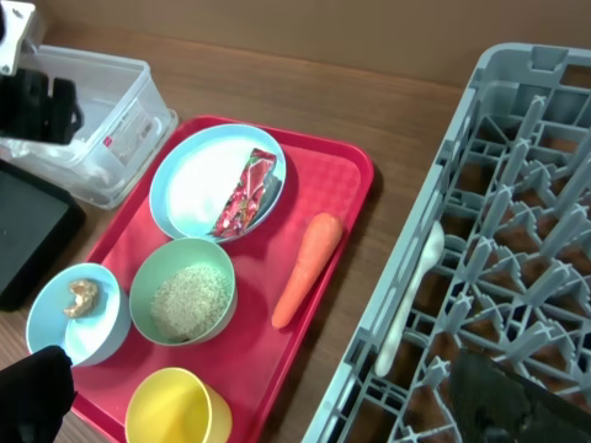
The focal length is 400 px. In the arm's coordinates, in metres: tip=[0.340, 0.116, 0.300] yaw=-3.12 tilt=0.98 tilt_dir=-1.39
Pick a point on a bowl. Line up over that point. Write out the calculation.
Bowl: pixel (89, 336)
Going straight down, the gripper lands at: (334, 426)
Error right in the image: about -0.280 m
Error up in the image: about 0.099 m
Image right, in the arm's axes = (cos(yaw), sin(yaw)) = (cos(-3.12), sin(-3.12)) = (-1.000, -0.022)
Image up, in the arm's axes = (-sin(yaw), cos(yaw)) = (0.022, -1.000)
Move = error right * image right + error up * image up = -0.280 * (-1.000, -0.022) + 0.099 * (0.022, -1.000) = (0.282, -0.093) m
New position = tip + move = (0.340, 0.116) + (0.282, -0.093) = (0.622, 0.023) m
Distance to move = sqrt(0.282^2 + (-0.093)^2) = 0.297 m
Lined up before the move (within 0.02 m)? 0.297 >= 0.02, so no
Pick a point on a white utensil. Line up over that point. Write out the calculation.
White utensil: pixel (434, 244)
Going straight down, the gripper lands at: (334, 426)
Error right in the image: about 0.102 m
Error up in the image: about 0.154 m
Image right, in the arm's axes = (cos(yaw), sin(yaw)) = (cos(-3.12), sin(-3.12)) = (-1.000, -0.022)
Image up, in the arm's axes = (-sin(yaw), cos(yaw)) = (0.022, -1.000)
Move = error right * image right + error up * image up = 0.102 * (-1.000, -0.022) + 0.154 * (0.022, -1.000) = (-0.099, -0.156) m
New position = tip + move = (0.340, 0.116) + (-0.099, -0.156) = (0.241, -0.040) m
Distance to move = sqrt((-0.099)^2 + (-0.156)^2) = 0.185 m
Lined up before the move (within 0.02 m)? 0.185 >= 0.02, so no
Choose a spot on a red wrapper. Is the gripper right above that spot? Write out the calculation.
Red wrapper: pixel (243, 204)
Going straight down, the gripper lands at: (334, 426)
Error right in the image: about -0.093 m
Error up in the image: about 0.242 m
Image right, in the arm's axes = (cos(yaw), sin(yaw)) = (cos(-3.12), sin(-3.12)) = (-1.000, -0.022)
Image up, in the arm's axes = (-sin(yaw), cos(yaw)) = (0.022, -1.000)
Move = error right * image right + error up * image up = -0.093 * (-1.000, -0.022) + 0.242 * (0.022, -1.000) = (0.098, -0.240) m
New position = tip + move = (0.340, 0.116) + (0.098, -0.240) = (0.438, -0.124) m
Distance to move = sqrt(0.098^2 + (-0.240)^2) = 0.259 m
Lined up (within 0.02 m)? 0.259 >= 0.02, so no
